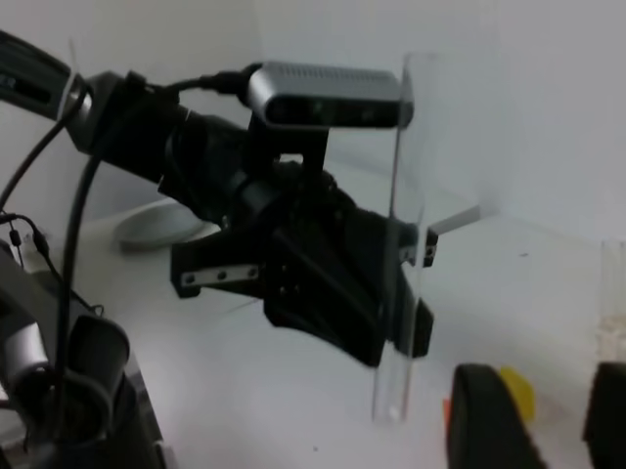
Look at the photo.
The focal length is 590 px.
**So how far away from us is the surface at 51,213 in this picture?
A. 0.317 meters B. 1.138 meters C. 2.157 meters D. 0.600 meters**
B

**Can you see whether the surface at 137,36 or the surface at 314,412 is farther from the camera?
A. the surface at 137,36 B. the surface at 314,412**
A

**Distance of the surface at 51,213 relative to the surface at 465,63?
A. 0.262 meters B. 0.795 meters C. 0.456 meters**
B

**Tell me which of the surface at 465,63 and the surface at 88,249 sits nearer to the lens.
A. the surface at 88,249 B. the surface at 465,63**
B

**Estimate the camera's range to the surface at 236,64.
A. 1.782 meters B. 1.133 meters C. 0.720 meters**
B

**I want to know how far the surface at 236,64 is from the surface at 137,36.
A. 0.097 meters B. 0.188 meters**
B

